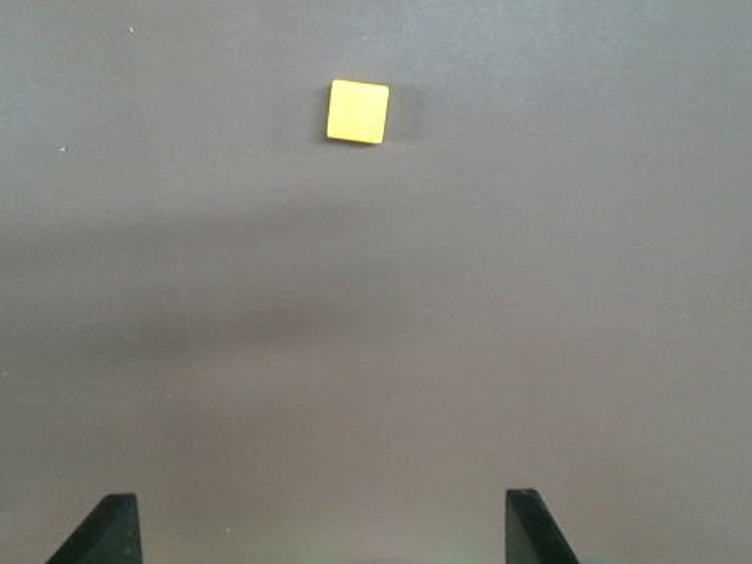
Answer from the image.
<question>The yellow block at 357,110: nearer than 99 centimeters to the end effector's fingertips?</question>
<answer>Yes</answer>
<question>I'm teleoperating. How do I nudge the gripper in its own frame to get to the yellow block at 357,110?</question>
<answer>Right by 0.9 centimeters, up by 16.0 centimeters, forward by 41.7 centimeters</answer>
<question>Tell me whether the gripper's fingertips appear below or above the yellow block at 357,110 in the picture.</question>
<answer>Below</answer>
